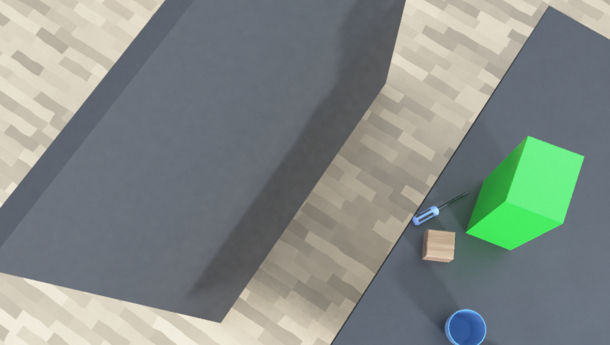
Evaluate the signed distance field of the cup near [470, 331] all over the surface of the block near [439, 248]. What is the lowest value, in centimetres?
7
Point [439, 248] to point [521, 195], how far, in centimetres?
20
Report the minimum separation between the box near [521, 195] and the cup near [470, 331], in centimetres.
11
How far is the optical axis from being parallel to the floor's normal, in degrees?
15
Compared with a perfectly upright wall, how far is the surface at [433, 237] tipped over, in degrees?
90
